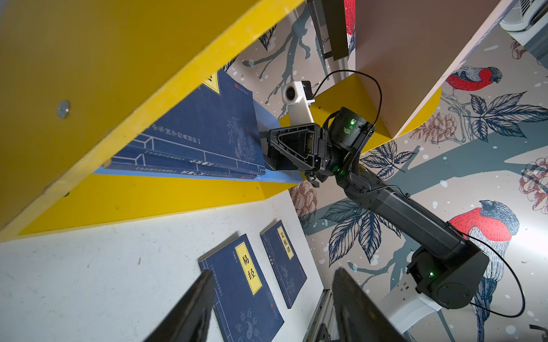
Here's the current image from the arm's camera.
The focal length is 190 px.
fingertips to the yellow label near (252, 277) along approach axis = 7.9 in
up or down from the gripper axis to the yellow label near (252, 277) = down
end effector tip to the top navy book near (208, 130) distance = 6.0 in
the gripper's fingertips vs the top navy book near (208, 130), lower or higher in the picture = lower
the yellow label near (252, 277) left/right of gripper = left
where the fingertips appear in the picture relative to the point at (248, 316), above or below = above
